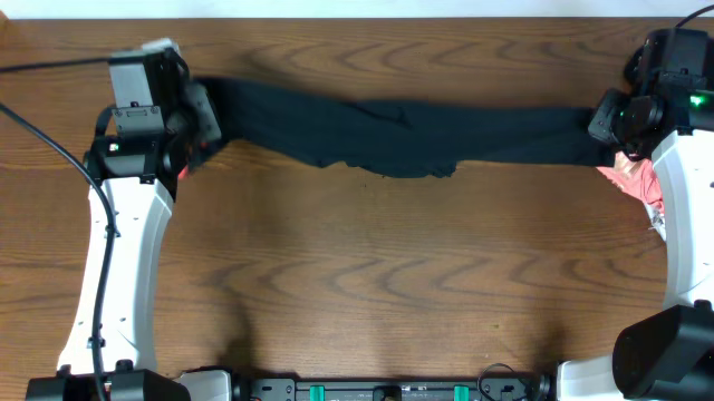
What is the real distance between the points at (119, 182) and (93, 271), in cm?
8.8
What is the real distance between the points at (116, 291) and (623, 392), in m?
0.466
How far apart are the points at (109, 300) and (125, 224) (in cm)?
7.0
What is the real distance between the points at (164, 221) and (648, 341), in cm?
46.2
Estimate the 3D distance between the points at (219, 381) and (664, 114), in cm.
60.1
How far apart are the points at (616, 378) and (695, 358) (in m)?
0.094
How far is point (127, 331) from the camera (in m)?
0.414
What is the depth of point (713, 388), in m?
0.441
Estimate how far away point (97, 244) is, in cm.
44.9
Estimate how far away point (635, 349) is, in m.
0.467
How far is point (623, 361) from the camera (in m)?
0.486
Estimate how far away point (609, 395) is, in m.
0.548
